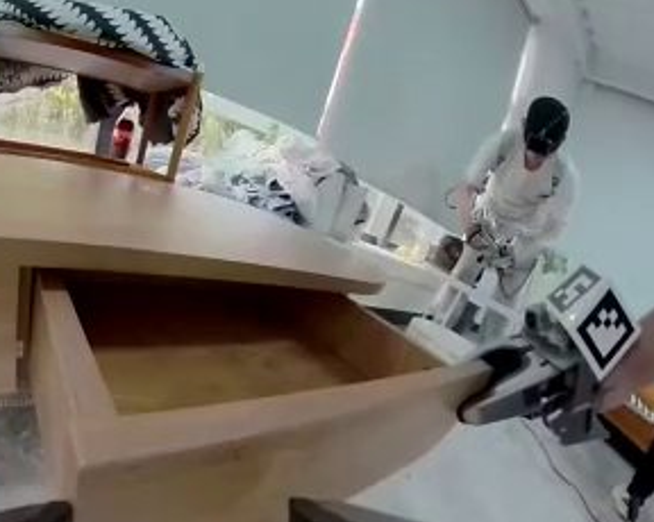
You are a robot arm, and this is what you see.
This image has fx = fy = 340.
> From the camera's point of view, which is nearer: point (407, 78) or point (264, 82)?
point (264, 82)
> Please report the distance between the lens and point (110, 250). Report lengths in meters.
approx. 0.17 meters
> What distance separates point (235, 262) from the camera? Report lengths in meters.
approx. 0.24 meters
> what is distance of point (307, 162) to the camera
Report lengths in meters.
approx. 1.41 meters
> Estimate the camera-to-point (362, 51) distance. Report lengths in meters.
approx. 1.56 meters
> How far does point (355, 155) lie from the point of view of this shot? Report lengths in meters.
approx. 1.75 meters
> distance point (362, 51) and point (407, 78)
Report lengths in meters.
approx. 0.35 meters
